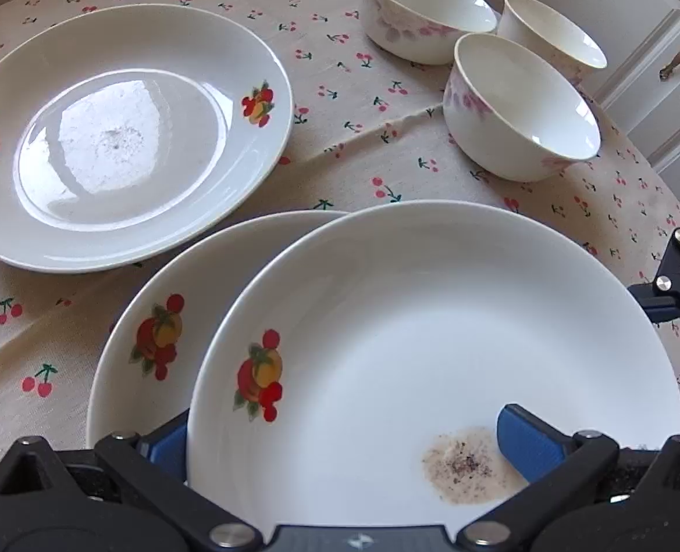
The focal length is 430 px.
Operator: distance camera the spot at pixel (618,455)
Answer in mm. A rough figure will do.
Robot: ~78 mm
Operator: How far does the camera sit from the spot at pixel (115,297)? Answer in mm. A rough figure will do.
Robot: ~166 mm
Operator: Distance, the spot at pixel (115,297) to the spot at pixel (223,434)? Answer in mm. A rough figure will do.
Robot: ~83 mm
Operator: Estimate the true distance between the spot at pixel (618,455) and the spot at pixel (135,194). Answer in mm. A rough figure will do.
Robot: ~213 mm
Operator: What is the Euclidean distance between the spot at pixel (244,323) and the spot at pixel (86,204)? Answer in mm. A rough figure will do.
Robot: ~113 mm
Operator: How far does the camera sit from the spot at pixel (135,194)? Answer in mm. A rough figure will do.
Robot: ~191 mm
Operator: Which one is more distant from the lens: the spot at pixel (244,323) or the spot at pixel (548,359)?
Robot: the spot at pixel (548,359)
